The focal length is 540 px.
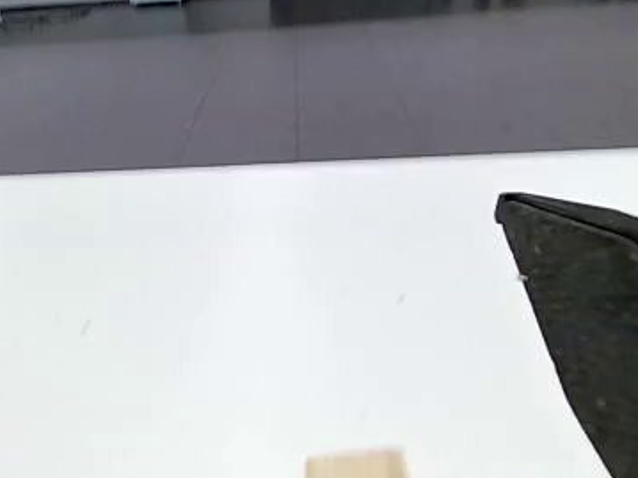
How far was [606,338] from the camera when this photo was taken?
7.4 cm

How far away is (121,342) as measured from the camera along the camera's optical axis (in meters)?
0.271

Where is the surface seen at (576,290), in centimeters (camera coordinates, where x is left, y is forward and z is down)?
(-3.6, 7.9, 0.7)

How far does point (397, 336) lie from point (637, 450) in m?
0.197

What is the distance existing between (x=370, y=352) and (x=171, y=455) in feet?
0.323

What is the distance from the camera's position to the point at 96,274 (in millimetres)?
317

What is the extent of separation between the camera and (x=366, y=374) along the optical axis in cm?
24.9

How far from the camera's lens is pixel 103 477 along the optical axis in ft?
0.697

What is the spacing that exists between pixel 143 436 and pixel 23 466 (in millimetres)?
48

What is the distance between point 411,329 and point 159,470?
0.130 m

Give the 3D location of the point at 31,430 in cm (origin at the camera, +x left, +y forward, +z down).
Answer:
(12.5, 23.1, 8.3)

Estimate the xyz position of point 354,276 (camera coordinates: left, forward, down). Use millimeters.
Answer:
(-19, 304, 20)

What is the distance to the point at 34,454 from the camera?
0.727 ft

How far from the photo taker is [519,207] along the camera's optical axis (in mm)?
91

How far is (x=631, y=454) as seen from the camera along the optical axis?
0.072 meters

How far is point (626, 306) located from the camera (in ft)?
0.231

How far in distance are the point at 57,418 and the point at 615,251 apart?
23.7cm
